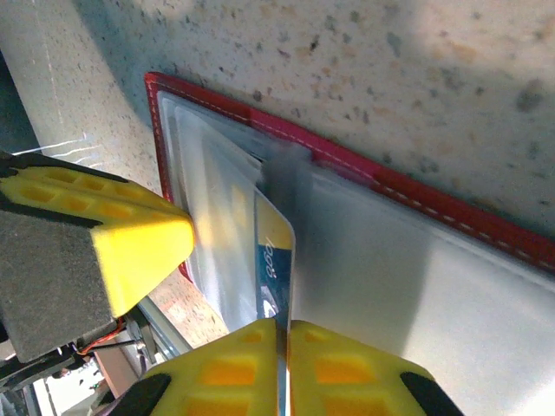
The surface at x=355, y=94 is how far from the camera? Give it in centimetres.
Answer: 6.9 centimetres.
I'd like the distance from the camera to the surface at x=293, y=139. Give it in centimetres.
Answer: 8.3 centimetres.
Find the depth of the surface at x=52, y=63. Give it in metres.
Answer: 0.263 metres.
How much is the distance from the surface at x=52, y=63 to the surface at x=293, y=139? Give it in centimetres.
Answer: 27.3 centimetres.
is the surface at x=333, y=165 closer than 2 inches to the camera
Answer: No.
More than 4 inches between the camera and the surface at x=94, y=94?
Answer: Yes.
